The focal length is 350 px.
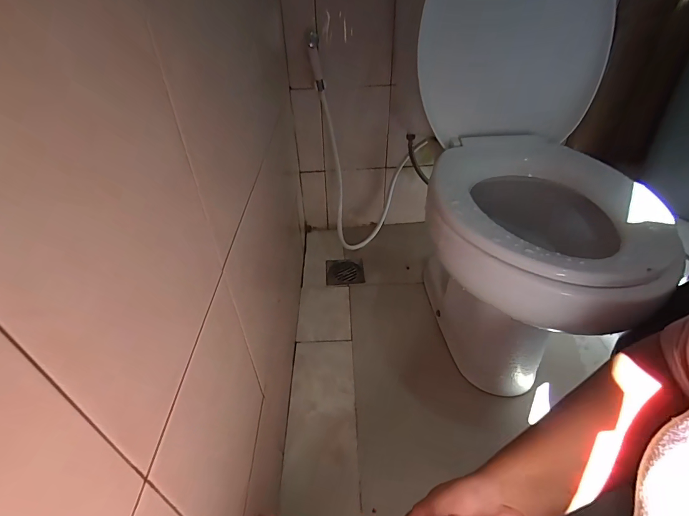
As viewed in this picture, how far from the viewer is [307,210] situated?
1214 mm

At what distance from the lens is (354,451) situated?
672 millimetres

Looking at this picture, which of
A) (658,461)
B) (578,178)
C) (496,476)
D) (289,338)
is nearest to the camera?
(658,461)

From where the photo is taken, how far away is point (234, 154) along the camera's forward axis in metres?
0.980

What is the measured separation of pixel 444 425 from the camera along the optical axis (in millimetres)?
670

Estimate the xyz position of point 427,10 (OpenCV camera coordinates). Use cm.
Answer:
(17.9, -53.6, 76.0)

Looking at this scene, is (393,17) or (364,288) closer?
(393,17)

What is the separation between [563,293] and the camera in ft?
1.462

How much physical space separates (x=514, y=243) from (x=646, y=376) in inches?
8.43

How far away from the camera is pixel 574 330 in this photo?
1.533 ft

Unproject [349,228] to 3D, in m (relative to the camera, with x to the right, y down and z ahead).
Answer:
(0.020, -0.109, 1.297)

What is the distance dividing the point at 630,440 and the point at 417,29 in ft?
3.078

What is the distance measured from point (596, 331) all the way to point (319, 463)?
20.08 inches

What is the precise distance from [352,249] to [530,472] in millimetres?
869

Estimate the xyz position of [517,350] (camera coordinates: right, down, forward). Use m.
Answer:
(0.330, 0.176, 0.670)

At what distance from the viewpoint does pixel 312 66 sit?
3.001 ft

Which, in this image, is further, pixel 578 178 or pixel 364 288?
pixel 364 288

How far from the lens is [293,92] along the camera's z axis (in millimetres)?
969

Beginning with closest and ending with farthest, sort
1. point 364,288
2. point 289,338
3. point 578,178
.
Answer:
point 578,178 < point 289,338 < point 364,288

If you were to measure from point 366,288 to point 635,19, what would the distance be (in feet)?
3.096

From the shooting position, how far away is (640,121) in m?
1.067

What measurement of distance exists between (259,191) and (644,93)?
1.146 metres

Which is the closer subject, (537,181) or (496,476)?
(496,476)
